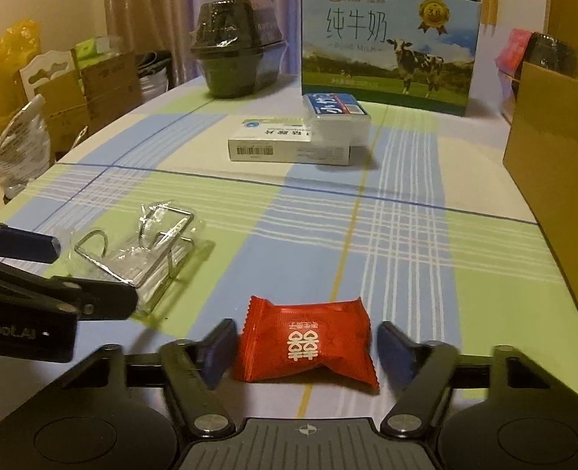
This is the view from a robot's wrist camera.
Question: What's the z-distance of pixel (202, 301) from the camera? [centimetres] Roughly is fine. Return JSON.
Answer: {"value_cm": 19}

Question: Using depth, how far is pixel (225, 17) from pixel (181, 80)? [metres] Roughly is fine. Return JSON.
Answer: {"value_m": 1.21}

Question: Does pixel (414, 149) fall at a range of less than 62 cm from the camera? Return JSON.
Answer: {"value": true}

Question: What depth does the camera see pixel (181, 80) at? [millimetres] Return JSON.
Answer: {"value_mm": 1466}

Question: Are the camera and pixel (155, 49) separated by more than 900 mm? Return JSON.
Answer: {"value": true}

